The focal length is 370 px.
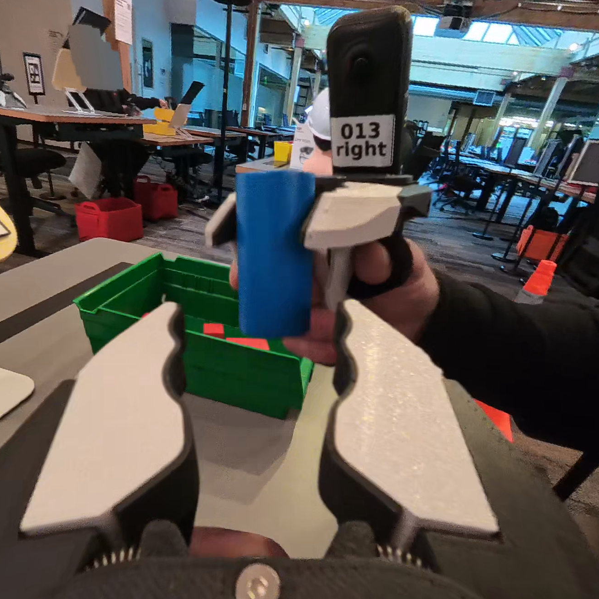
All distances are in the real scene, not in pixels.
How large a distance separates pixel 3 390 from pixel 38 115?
211.9 cm

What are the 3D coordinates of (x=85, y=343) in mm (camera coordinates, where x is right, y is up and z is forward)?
(-316, -66, 504)

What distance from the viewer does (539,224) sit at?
4117mm

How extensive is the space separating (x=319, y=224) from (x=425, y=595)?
104 millimetres

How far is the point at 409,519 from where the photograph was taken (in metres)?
0.060

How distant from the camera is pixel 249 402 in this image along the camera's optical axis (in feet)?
1.436

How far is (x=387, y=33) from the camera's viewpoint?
20.8cm

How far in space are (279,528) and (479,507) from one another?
31.1cm

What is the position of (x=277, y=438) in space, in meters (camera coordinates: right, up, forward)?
(-0.027, -0.164, 0.414)

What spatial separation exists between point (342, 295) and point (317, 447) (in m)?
0.292

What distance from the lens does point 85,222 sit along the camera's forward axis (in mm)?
2619

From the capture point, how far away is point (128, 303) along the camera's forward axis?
1.714 feet

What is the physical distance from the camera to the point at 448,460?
0.234 feet

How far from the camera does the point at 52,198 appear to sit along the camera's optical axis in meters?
3.586

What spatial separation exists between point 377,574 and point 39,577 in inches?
1.90

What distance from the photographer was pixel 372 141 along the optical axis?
0.244 m

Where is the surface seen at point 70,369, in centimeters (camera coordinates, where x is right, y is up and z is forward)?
(-30.5, -9.4, 45.0)

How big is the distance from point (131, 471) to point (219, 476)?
1.079 ft
